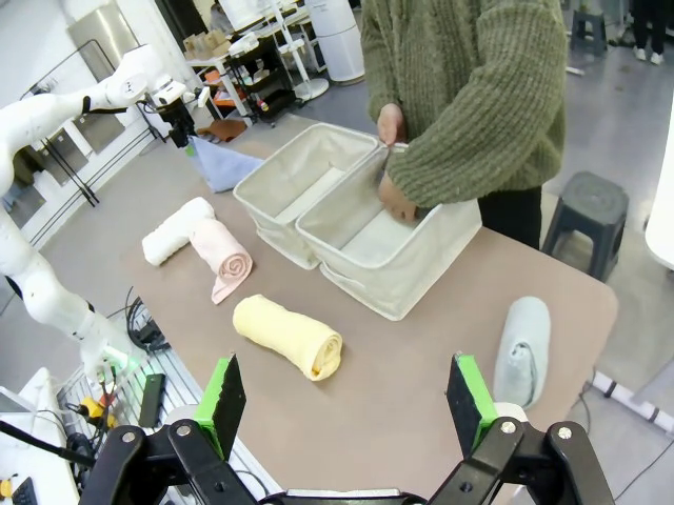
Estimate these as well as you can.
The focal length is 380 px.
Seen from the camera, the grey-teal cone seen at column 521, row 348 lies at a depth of 0.360 m.
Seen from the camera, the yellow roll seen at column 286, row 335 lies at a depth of 0.610 m.
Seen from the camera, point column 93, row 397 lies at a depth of 0.919 m.
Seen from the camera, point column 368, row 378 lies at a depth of 0.604 m.
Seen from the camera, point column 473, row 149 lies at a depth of 0.489 m.
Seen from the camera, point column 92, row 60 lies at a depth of 3.083 m.
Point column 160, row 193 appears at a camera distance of 3.061 m.
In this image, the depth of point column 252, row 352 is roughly 0.706 m.
